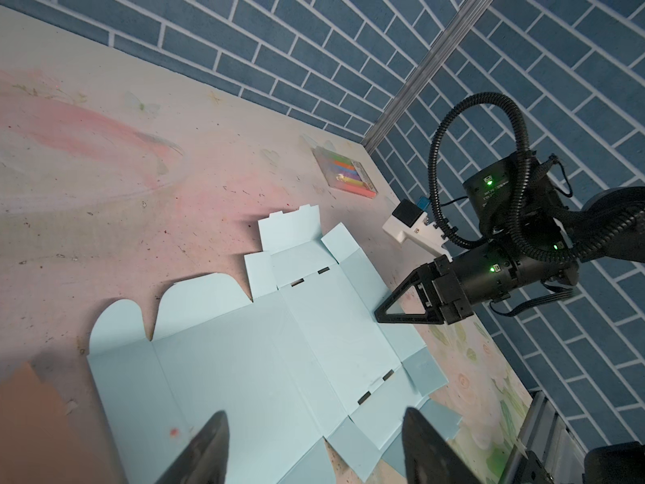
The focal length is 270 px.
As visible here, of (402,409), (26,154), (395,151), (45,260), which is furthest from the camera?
(395,151)

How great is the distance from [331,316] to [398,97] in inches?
27.28

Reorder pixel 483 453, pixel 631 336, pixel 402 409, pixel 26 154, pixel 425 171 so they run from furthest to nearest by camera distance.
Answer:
pixel 425 171, pixel 631 336, pixel 483 453, pixel 402 409, pixel 26 154

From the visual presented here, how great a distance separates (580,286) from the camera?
1.800 ft

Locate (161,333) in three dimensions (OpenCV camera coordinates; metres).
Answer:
(-0.136, 0.072, 0.219)

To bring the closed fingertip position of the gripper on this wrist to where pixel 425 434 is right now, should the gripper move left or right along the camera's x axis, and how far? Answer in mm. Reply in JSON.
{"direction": "right", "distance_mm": 33}

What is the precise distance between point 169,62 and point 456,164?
657 millimetres

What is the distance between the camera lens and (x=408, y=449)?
8.1 cm

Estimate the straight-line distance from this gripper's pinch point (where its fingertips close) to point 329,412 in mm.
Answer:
204

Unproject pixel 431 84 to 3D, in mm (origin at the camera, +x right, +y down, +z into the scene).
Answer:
(289, -389, 767)

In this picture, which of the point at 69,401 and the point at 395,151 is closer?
the point at 69,401

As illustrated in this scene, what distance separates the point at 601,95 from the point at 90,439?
2.777 ft

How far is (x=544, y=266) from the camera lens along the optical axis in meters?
0.289

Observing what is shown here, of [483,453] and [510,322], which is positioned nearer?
[483,453]

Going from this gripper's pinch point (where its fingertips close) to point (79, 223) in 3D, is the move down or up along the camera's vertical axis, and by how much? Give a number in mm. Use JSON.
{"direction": "up", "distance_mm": 74}

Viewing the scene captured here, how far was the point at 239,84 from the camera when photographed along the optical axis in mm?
573

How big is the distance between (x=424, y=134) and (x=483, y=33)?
8.73 inches

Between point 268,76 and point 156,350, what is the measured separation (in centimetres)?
55.3

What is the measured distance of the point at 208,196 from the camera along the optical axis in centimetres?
34.4

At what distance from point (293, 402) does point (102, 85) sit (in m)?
0.428

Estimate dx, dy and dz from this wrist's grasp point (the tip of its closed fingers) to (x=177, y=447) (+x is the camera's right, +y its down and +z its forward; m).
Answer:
(-0.100, 0.079, 0.091)

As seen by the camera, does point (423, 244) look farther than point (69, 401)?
Yes

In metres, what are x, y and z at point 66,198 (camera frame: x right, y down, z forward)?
(-0.233, -0.037, 0.242)

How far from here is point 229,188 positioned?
1.232ft

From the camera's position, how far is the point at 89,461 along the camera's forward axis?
0.500 ft

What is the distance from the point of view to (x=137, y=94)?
0.381 metres

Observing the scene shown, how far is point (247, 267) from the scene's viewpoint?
304 millimetres
